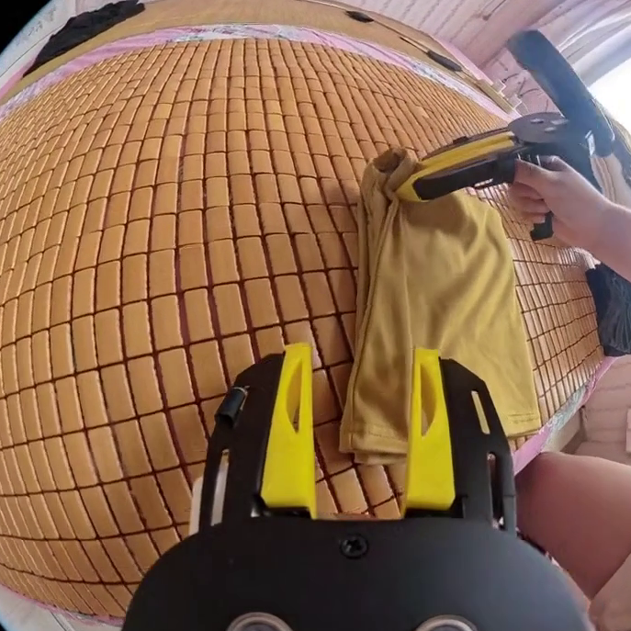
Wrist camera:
Less than 30 cm from the camera: is that where pixel column 298, row 210 is?
yes

Distance from pixel column 555, row 523 to pixel column 417, row 458?
about 45 cm

In terms of distance to the camera, which is greater: pixel column 417, row 458 or pixel column 555, row 523?
pixel column 555, row 523

What's the camera depth reading for pixel column 349, row 427?
about 18 cm

